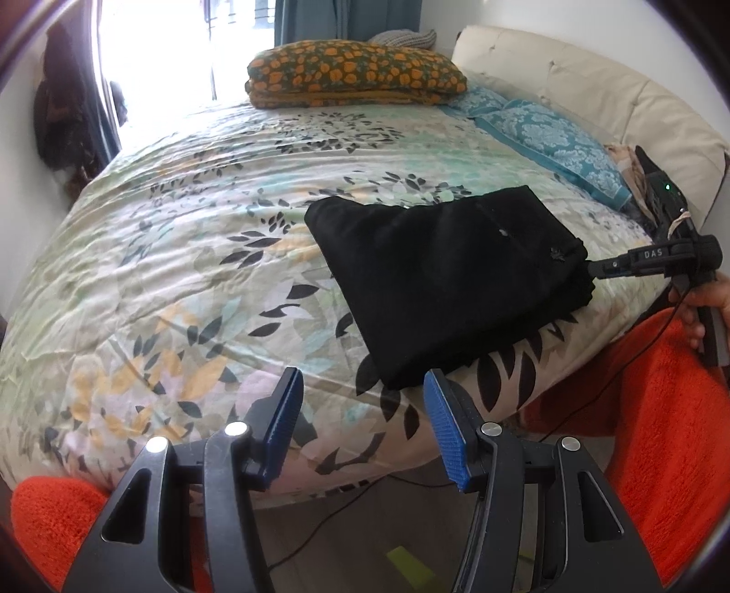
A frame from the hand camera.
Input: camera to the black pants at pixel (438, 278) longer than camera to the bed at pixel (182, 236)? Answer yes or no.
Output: no
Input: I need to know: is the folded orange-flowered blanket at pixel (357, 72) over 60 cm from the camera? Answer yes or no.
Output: yes
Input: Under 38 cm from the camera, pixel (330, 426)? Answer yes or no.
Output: yes
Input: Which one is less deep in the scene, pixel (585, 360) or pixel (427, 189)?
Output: pixel (585, 360)
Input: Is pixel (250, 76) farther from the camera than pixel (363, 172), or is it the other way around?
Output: pixel (250, 76)
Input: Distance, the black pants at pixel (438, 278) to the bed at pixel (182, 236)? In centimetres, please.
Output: ~35.6 cm
